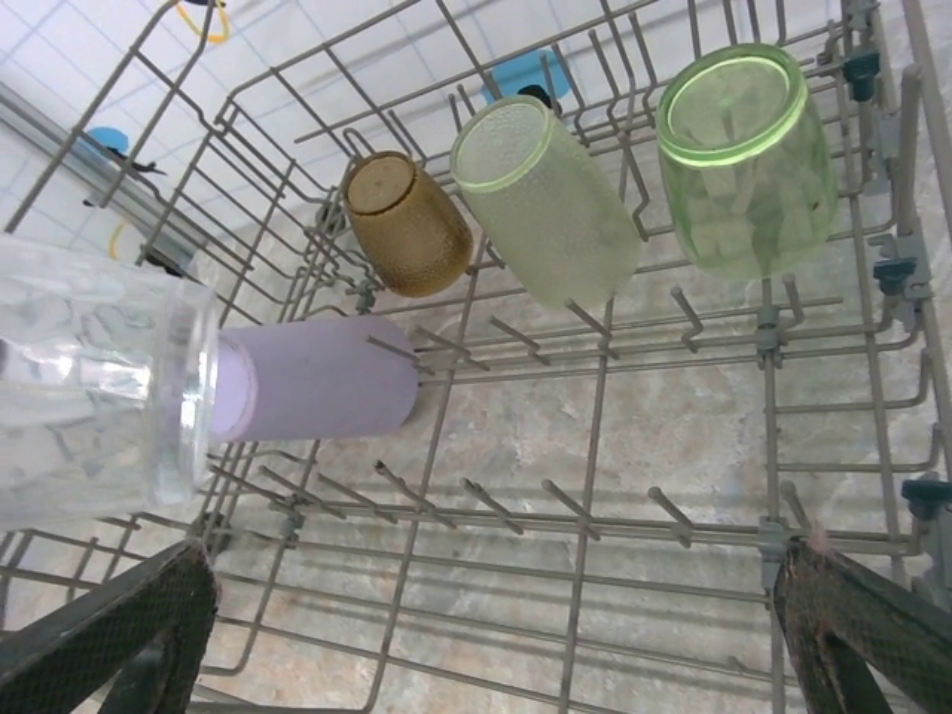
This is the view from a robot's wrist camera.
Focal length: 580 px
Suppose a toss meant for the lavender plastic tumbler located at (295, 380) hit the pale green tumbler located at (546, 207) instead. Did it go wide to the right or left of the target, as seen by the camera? Right
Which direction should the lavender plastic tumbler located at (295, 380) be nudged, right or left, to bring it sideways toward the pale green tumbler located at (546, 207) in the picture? Right
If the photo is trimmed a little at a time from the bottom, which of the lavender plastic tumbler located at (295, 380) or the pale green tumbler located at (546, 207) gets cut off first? The lavender plastic tumbler
